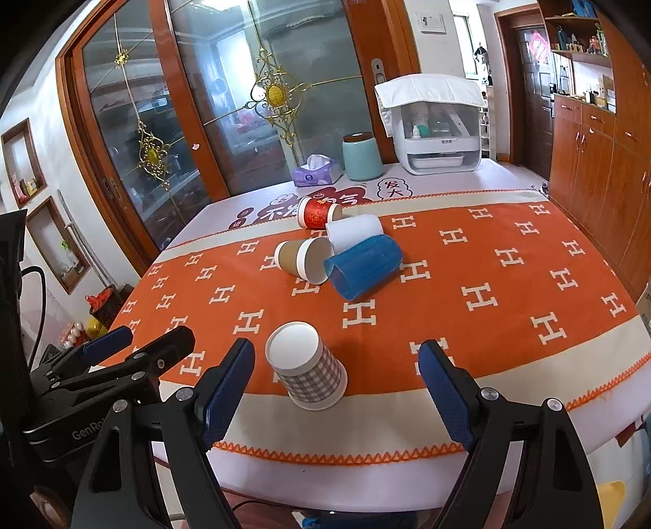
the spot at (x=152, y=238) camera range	44.2 inches.
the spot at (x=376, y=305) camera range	13.7 inches.
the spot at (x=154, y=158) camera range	32.1 inches.
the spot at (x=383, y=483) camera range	7.0 inches.
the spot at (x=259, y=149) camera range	32.2 inches.
